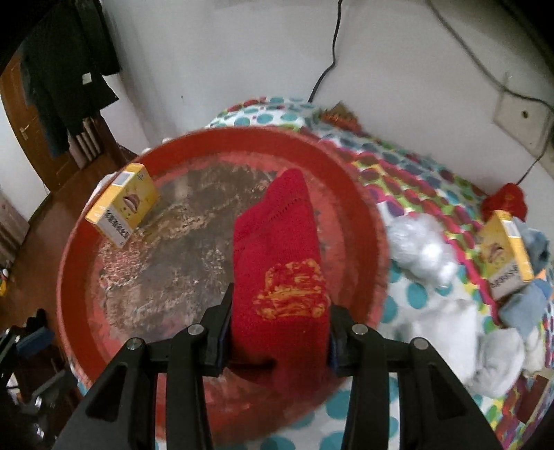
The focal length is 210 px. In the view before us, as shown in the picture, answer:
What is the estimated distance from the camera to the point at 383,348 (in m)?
0.064

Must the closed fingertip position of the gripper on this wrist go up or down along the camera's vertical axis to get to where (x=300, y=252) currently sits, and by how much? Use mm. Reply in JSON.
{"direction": "up", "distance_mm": 29}

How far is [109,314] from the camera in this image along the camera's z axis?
0.151m

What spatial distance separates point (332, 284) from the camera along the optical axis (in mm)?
162

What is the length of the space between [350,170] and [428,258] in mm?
106

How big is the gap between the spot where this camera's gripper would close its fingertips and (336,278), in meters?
0.059

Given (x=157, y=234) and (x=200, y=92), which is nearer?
(x=157, y=234)

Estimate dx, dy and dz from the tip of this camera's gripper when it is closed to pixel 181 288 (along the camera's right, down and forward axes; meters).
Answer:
(-0.083, 0.010, 0.038)

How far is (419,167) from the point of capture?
24.3 cm

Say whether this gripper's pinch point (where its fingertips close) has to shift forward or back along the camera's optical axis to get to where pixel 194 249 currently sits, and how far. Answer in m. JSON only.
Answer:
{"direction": "forward", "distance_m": 0.061}

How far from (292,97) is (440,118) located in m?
0.259

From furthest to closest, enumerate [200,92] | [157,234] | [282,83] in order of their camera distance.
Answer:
[200,92], [282,83], [157,234]

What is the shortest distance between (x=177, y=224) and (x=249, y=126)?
0.151m

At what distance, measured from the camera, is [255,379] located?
0.081m

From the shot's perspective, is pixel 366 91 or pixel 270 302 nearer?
pixel 270 302

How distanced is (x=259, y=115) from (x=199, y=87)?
0.320 m

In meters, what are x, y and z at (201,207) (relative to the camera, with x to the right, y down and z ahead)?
(-0.080, -0.029, 0.220)

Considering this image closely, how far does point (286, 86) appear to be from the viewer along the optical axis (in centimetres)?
32.4

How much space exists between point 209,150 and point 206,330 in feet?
0.837

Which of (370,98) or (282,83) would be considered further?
(282,83)

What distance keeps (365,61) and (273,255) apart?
1.020 ft

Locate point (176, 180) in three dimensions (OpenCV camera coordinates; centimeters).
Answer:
(-13.0, -7.1, 25.1)

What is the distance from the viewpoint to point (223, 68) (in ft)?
1.182

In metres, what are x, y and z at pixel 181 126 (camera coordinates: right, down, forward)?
(-0.337, -0.387, 0.639)

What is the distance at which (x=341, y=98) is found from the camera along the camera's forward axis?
28.4cm

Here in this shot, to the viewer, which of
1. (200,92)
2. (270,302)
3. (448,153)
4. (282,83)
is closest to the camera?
(270,302)

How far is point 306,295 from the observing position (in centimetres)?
7.9
